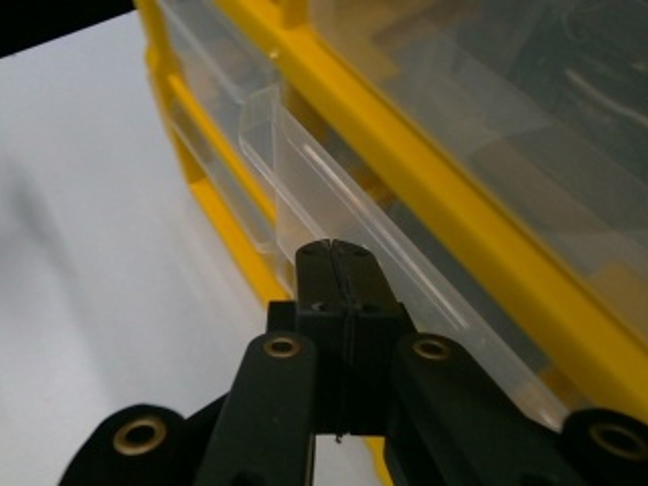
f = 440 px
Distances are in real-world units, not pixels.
The point at column 13, row 67 is how far from the point at column 165, row 79?
=> 301 millimeters
distance from camera to the point at column 235, row 308?
=> 304 millimeters
Tell me the distance from the camera to the point at column 165, row 79.
=> 241 millimeters
